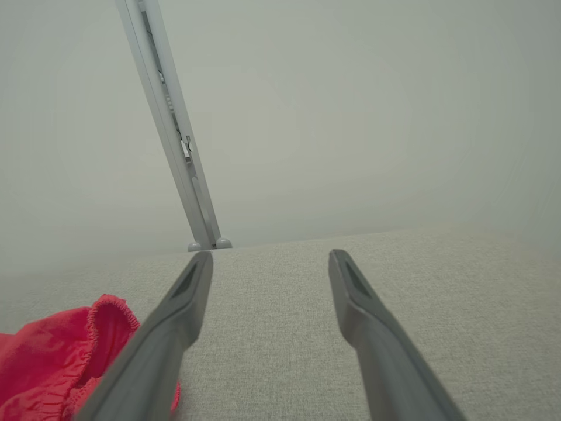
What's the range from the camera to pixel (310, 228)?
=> 705 millimeters
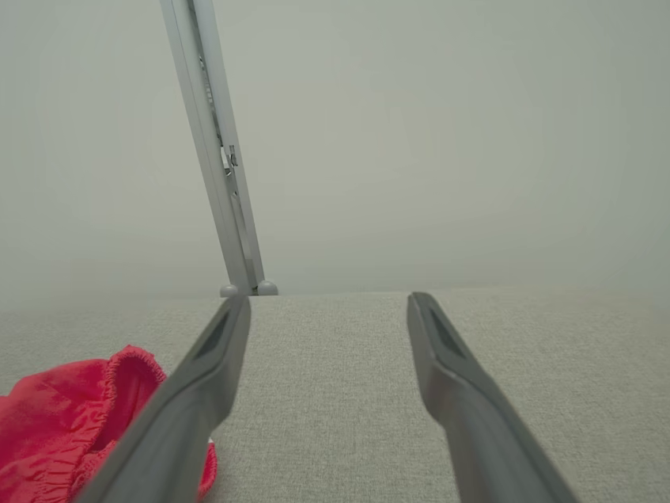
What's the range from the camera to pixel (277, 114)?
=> 633 millimeters
